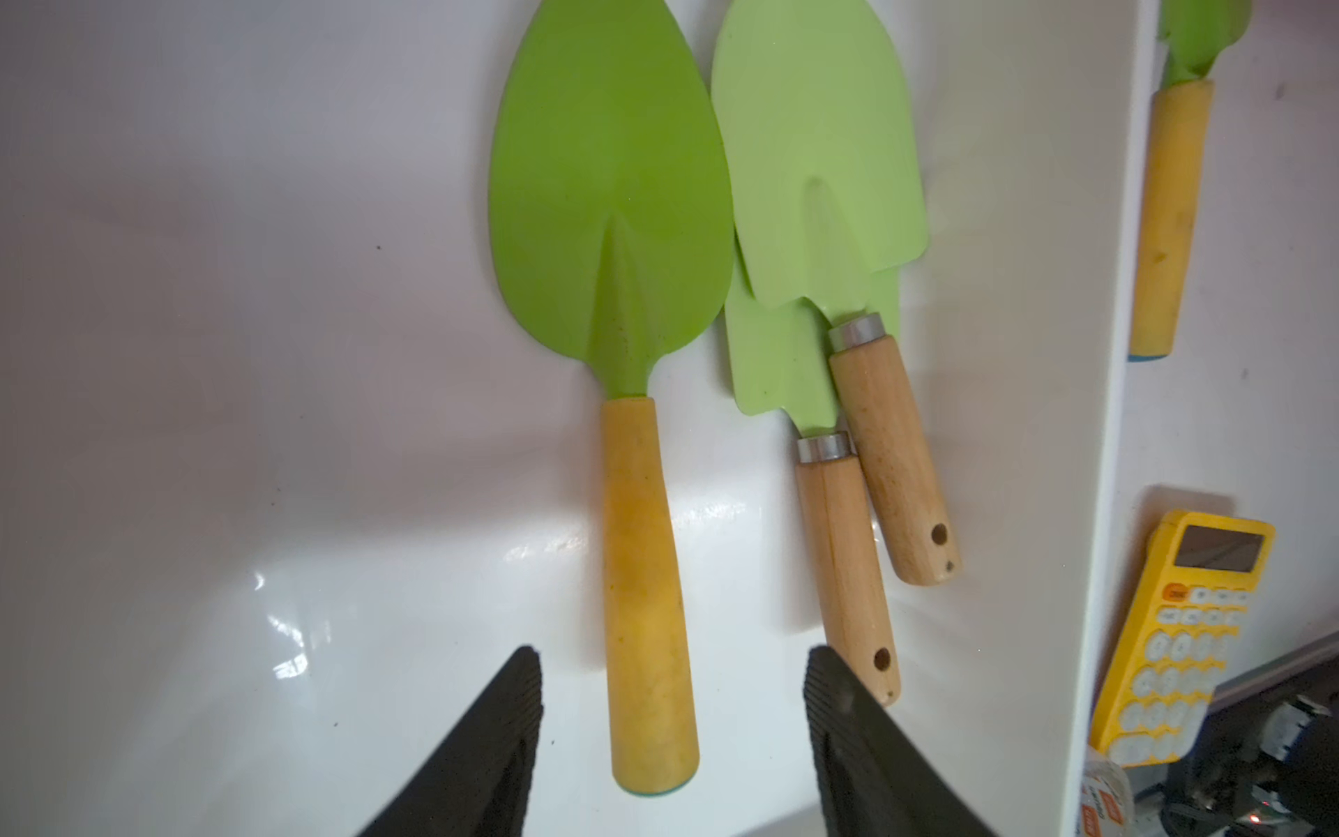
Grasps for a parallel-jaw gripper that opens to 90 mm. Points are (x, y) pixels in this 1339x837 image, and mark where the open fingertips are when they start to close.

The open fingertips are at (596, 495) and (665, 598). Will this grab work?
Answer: No

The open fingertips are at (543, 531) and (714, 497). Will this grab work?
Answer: Yes

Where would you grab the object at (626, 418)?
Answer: [[565, 538], [698, 521]]

